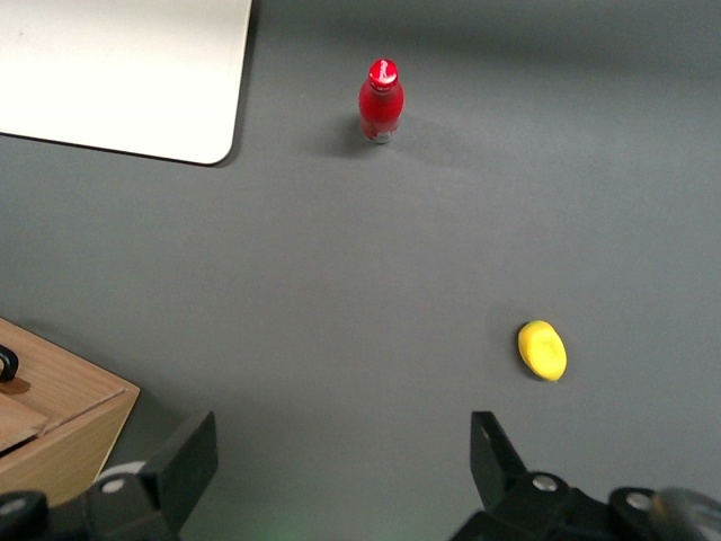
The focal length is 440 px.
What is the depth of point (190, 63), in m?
0.595
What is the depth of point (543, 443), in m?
0.630
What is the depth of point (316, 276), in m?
0.614
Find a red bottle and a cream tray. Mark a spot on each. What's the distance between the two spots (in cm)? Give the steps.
Red bottle: at (381, 100), depth: about 47.1 cm
Cream tray: at (123, 68), depth: about 59.4 cm
Offset across the image: about 36.5 cm
Depth offset = 59.4 - 47.1 = 12.3 cm
Total distance = sqrt(offset across the image^2 + depth offset^2) = sqrt(36.5^2 + 12.3^2) = 38.5 cm
